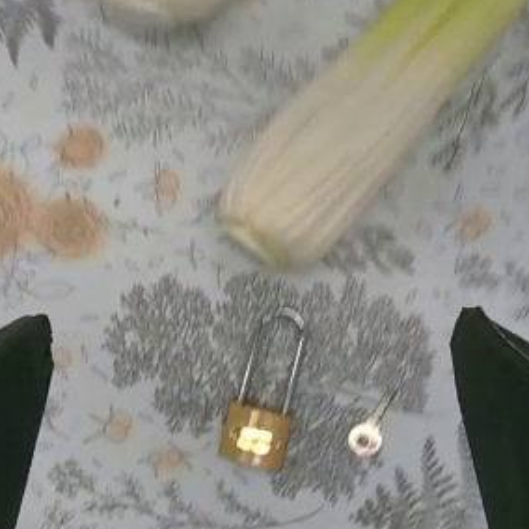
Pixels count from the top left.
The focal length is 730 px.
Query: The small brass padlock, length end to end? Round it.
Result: 0.07 meters.
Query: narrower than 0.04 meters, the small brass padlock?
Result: Yes.
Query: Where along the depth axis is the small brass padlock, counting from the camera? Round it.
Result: 0.33 meters.
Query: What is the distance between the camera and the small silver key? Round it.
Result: 0.34 meters.
